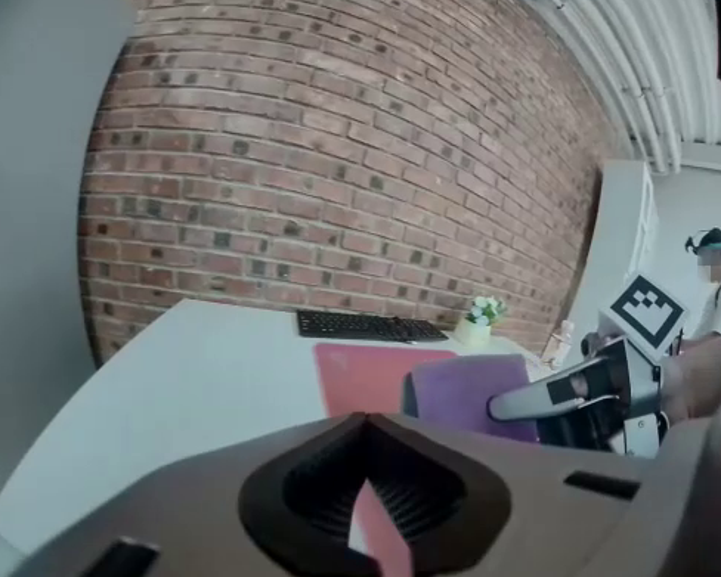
Please tell me the depth of the spot at pixel column 279, row 123 as seen from the camera. Answer in mm. Return JSON.
Answer: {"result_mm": 483}
Quick one: depth of the spot at pixel column 517, row 365? Answer in mm. Return JSON.
Answer: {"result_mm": 184}
Has the spot at pixel column 435, row 335 got more than 490 mm of space between it and the camera? Return JSON.
Answer: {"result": true}
Could you work out the distance between the spot at pixel column 405, row 315 and the spot at pixel column 517, row 365? Answer in mm. Return JSON.
Answer: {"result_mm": 564}
What is the distance between the camera and the spot at pixel column 269, row 334? Answer in mm. Return JSON.
Answer: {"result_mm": 467}
The spot at pixel column 212, row 161 closer than the spot at pixel column 405, row 315? Return JSON.
Answer: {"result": true}
